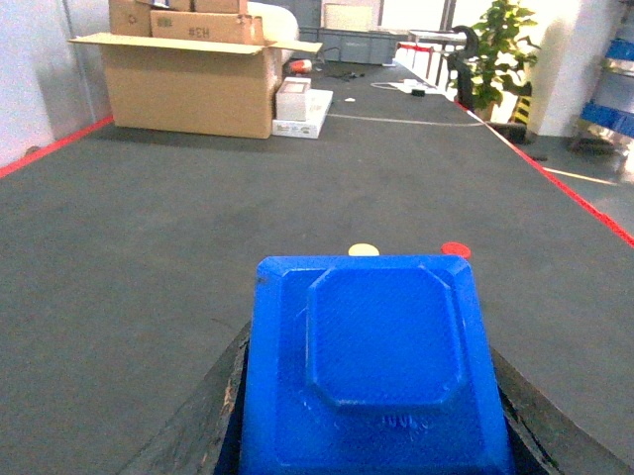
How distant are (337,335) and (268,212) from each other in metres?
0.737

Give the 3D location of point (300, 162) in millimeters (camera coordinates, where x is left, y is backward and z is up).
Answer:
(68, -1043, 221)

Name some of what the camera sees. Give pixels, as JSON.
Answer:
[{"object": "open cardboard box", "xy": [188, 84]}]

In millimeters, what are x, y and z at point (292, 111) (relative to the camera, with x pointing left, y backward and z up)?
(102, -1200, 410)

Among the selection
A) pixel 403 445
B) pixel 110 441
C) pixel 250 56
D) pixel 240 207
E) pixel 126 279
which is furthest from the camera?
pixel 250 56

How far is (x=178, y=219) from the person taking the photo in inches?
29.38

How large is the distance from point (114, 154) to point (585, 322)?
1.056m

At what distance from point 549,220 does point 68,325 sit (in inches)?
34.84

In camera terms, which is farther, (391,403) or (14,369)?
(14,369)

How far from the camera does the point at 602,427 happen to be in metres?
0.414

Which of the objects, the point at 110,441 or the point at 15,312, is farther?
the point at 15,312

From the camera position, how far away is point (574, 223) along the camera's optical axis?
84.4cm

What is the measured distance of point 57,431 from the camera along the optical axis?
1.230 feet

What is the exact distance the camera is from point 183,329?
499 mm

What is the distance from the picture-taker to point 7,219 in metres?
0.708

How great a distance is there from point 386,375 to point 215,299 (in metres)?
0.515

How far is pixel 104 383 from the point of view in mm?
424

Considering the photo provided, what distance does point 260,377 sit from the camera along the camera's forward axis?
2.71 inches
